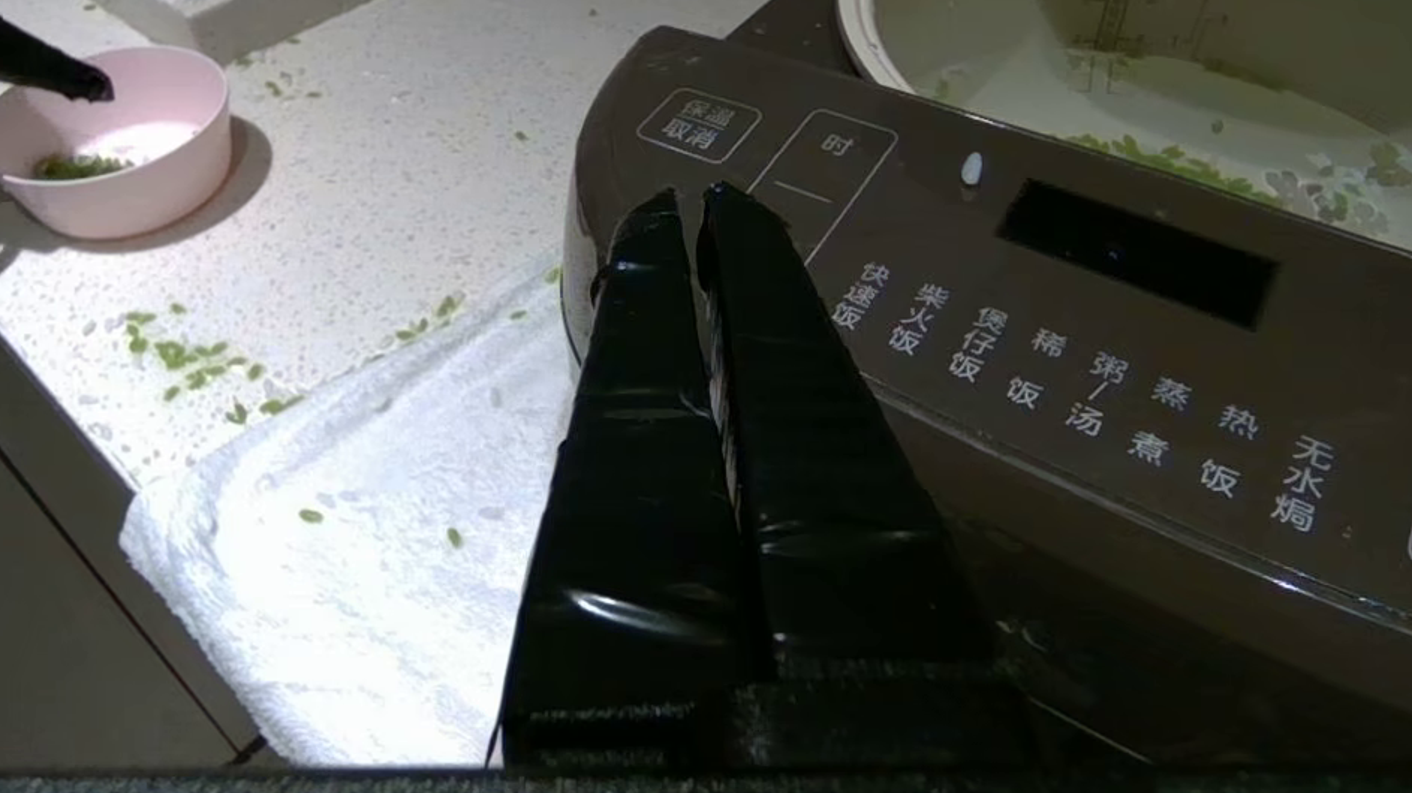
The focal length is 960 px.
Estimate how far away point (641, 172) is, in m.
0.190
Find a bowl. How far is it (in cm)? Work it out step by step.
Position in the image: (23, 136)
Opposite edges: (6, 189), (227, 100)
Size in the image = √((227 − 6)² + (189 − 100)²) = 238 px
Real size ≈ 11.1 cm
Distance from the camera = focal length × real size ÷ size in the image = 960 × 11.1 ÷ 238 = 44.8 cm
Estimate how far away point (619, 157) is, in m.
0.194
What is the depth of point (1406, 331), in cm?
14.6
